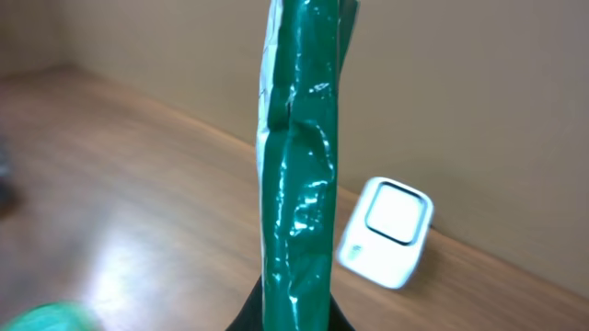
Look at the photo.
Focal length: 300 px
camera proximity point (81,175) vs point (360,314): point (360,314)
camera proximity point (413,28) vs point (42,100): point (413,28)
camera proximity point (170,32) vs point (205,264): point (205,264)
